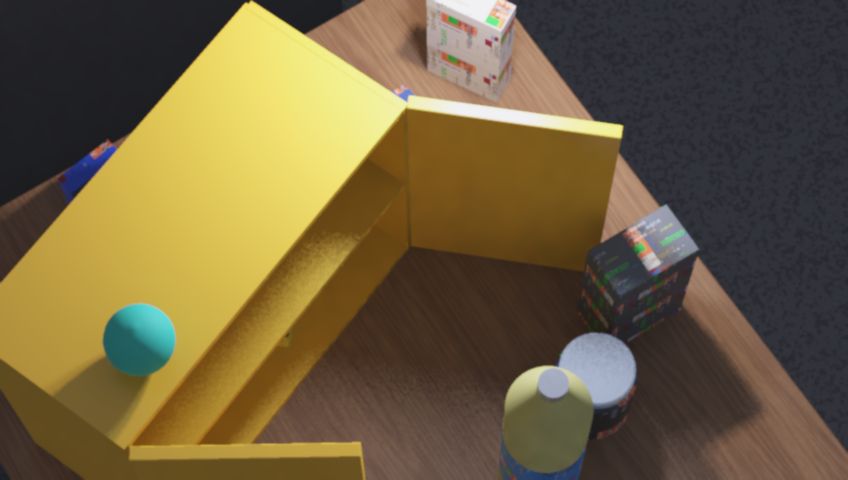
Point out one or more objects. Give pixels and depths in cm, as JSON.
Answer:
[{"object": "bottle", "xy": [545, 426], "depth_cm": 191.5}, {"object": "box", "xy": [637, 276], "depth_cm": 206.3}]

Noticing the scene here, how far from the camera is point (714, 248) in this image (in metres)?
3.210

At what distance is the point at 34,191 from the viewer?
2.304 m

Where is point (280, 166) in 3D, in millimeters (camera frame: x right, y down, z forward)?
(-140, -72, 1920)

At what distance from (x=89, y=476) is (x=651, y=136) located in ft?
4.747

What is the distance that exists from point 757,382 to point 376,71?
1.916ft

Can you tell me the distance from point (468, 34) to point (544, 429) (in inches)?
20.63

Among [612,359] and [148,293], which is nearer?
[148,293]

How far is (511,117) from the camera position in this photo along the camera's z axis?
193.9cm

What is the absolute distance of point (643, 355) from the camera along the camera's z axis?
2.220 meters

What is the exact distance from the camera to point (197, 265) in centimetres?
188.0

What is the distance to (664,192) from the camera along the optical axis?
325.0cm

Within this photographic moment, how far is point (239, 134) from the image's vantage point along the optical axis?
1.934 meters

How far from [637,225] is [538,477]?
0.288m

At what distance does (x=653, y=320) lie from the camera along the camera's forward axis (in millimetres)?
2212

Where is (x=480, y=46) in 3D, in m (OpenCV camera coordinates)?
(0.064, -0.220, 2.239)
